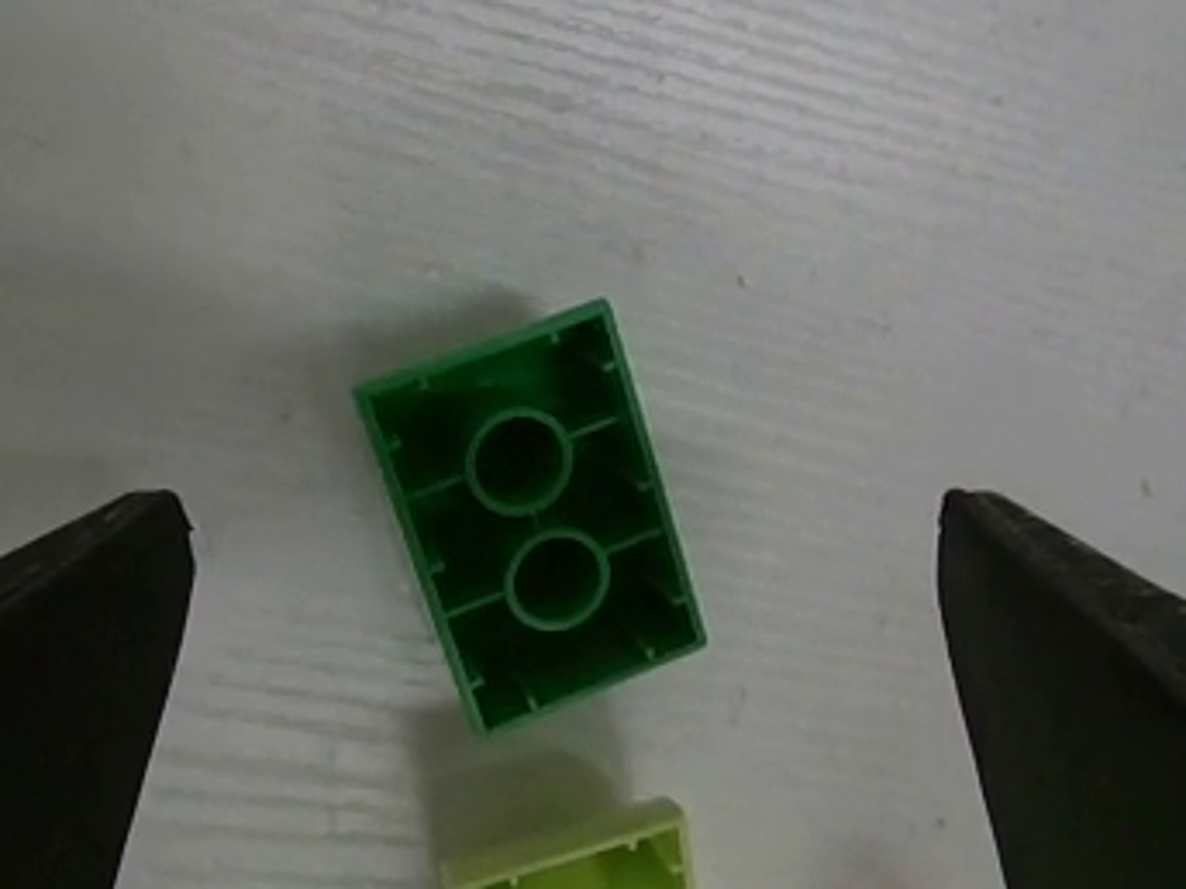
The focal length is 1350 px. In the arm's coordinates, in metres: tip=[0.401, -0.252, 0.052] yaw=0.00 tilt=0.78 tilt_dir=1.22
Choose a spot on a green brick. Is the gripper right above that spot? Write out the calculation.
Green brick: at (515, 456)
Spot straight below the gripper: (526, 497)
Offset right in the image: about 0.000 m
Offset up in the image: about 0.004 m
Image right, in the arm's axes = (cos(yaw), sin(yaw)) = (cos(0.00), sin(0.00)) = (1.000, 0.000)
Image up, in the arm's axes = (-sin(yaw), cos(yaw)) = (0.000, 1.000)
Move = offset right * image right + offset up * image up = 0.000 * (1.000, 0.000) + 0.004 * (0.000, 1.000) = (0.000, 0.004) m
Goal = tip + move = (0.401, -0.252) + (0.000, 0.004) = (0.401, -0.248) m
Length of the move = sqrt(0.000^2 + 0.004^2) = 0.004 m
Lined up (within 0.02 m)? 0.004 < 0.02, so yes
